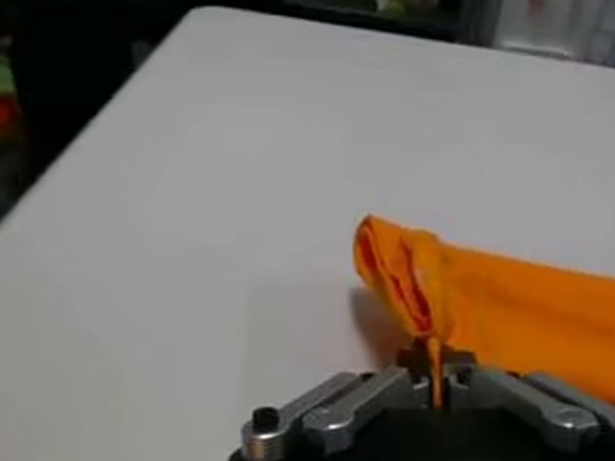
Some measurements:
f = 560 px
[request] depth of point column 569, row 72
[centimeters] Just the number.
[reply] 58.4
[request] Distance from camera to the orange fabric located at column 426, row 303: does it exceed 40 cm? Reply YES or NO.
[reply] NO
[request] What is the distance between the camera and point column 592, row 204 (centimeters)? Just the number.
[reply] 38.6
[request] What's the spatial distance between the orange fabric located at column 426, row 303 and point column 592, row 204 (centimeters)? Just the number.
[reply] 21.2
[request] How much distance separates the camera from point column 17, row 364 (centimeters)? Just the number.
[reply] 26.7
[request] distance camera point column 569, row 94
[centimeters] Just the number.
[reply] 53.5
